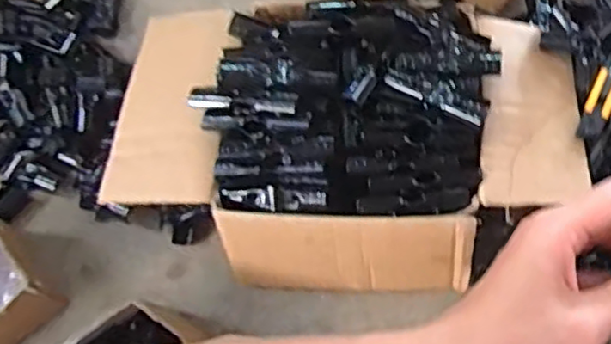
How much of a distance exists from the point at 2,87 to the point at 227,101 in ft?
1.315

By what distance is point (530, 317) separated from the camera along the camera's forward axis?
301mm

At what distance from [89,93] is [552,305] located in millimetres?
813

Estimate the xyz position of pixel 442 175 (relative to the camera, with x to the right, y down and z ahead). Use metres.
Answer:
(0.162, 0.004, 0.722)

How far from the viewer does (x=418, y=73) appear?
744mm

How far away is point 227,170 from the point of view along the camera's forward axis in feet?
2.544

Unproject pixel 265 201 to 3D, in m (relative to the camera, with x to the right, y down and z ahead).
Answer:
(-0.039, 0.032, 0.772)

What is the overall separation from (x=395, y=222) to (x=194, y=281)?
0.298 meters

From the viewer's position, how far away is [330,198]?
75.2cm

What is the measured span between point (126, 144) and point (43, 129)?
21.1cm

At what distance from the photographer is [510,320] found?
30.6 cm

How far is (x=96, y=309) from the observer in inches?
35.71

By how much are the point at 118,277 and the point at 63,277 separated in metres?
0.084

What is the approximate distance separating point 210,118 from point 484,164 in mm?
323

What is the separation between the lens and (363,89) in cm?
74.8

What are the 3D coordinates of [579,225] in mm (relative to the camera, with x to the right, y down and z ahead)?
(143, 29, 308)

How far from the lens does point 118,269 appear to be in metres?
0.937

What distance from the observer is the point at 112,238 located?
952 millimetres
